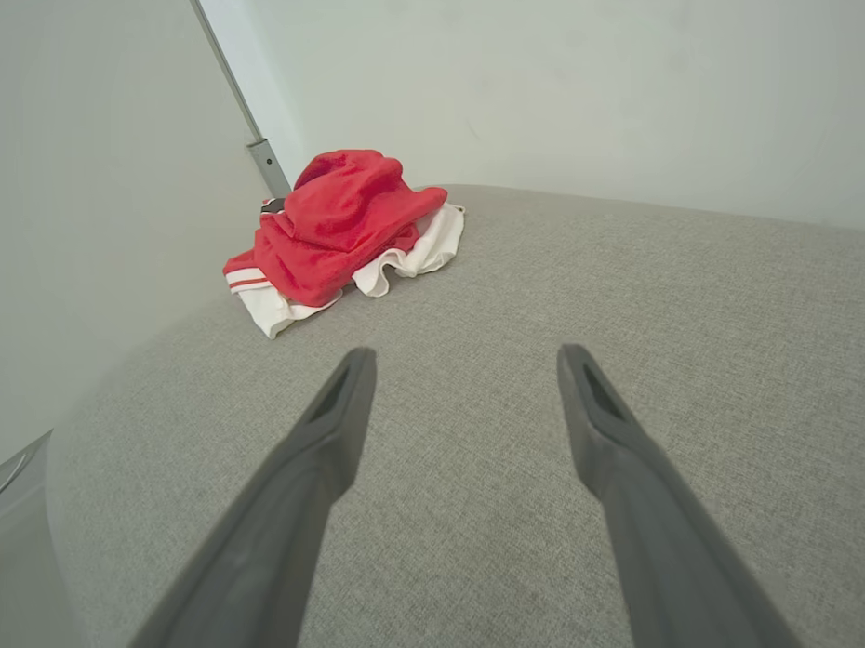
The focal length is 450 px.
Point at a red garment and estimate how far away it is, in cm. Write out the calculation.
Pixel: (352, 212)
Opposite edges: (287, 298), (388, 158)
Size in pixels = √((388 - 287)² + (298 - 158)²) = 173 px
True size ≈ 15.0 cm
Distance = focal length × true size / size in pixels = 450 × 15.0 / 173 = 39.0 cm
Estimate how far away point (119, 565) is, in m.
0.243
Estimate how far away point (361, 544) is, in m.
0.197
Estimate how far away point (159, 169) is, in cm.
84.4
